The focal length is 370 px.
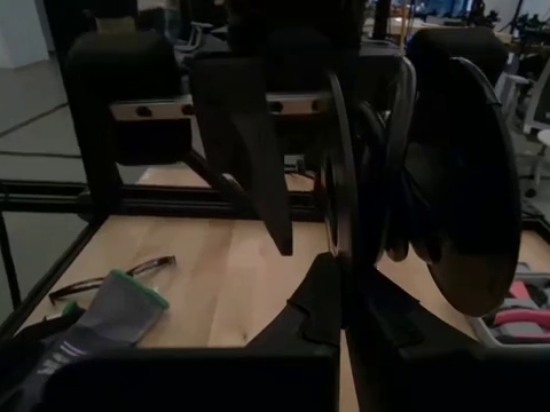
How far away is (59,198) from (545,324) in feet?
2.33

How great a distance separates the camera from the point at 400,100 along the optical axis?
0.11 meters

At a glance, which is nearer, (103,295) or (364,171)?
(364,171)

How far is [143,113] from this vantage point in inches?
7.14

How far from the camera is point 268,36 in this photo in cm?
16.8

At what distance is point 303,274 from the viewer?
0.49m

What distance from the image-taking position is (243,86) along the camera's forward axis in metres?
0.16

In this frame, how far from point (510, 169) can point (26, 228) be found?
2189 millimetres

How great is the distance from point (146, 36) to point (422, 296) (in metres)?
0.42

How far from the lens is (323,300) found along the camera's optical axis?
2.90 inches

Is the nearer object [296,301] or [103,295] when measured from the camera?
[296,301]

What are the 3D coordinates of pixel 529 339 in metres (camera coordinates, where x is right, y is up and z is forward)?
(0.273, -0.143, 0.372)

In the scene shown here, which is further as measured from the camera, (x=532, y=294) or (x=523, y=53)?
(x=523, y=53)

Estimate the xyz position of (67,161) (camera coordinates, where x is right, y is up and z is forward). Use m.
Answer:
(-1.384, 0.295, 2.600)

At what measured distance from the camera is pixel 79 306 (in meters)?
0.43

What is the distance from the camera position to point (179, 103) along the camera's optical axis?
18.0 cm

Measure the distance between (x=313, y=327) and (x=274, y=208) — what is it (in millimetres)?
92

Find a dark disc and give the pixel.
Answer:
(336,172)
